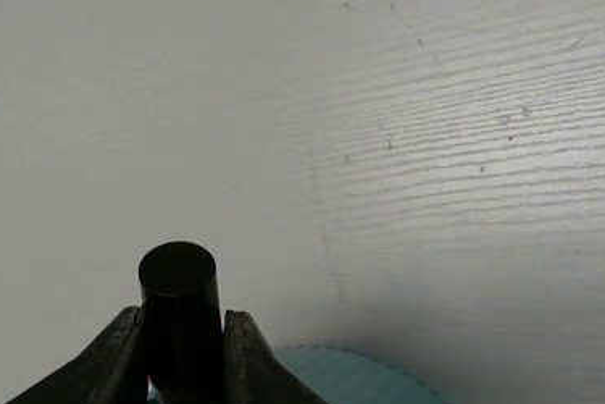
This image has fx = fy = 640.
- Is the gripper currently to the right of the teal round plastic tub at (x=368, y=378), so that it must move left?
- no
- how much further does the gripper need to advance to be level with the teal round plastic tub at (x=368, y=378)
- ~2.8 centimeters
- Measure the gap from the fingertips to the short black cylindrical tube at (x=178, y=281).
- ~2.5 centimeters
